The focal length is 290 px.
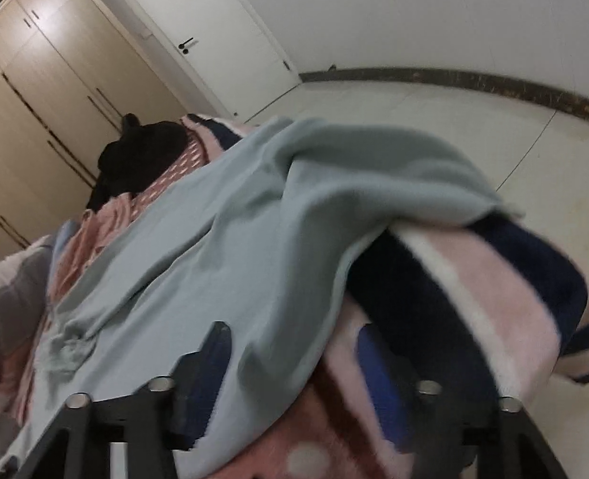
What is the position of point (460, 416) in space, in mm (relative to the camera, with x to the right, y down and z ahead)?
(44, 46, 57)

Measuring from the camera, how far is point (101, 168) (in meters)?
0.72

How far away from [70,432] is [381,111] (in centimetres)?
163.4

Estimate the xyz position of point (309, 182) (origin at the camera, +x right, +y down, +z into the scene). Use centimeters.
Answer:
(0.9, -3.4, 17.2)

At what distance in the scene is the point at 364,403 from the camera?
10.6 centimetres

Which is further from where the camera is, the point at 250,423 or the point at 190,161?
the point at 190,161

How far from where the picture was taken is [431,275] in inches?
4.71

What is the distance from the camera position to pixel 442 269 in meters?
0.12

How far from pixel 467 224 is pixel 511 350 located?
7.0cm

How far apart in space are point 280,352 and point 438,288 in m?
0.07

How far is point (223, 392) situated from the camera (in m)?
0.13

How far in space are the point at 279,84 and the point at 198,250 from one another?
2847 mm

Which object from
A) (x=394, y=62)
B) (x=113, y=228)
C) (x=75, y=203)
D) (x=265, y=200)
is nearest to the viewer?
(x=265, y=200)

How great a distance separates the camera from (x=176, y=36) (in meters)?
1.99

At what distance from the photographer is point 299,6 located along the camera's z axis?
167.7cm

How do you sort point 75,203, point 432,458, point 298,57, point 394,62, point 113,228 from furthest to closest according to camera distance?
point 298,57 > point 75,203 > point 394,62 > point 113,228 > point 432,458

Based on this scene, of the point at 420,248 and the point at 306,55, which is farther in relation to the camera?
the point at 306,55

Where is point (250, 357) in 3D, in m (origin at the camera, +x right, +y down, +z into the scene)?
(-0.020, 0.053, 0.124)

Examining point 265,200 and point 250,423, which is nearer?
point 250,423

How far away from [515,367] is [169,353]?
19.6cm

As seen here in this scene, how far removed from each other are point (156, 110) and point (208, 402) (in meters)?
2.17

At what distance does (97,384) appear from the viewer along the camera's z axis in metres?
0.21

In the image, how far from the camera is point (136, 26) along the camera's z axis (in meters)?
1.77
